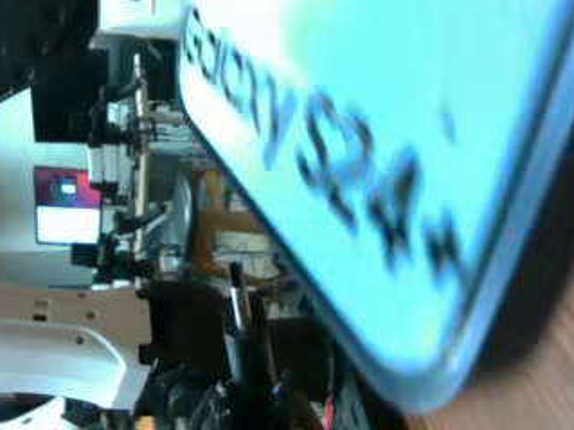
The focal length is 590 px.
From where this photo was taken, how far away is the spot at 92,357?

35 cm

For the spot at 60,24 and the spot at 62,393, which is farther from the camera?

The spot at 62,393

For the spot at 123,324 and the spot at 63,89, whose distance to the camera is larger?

The spot at 63,89

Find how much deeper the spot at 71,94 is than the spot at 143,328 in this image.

232 cm

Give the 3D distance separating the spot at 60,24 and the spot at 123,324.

22 cm

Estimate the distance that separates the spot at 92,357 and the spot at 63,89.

259 cm

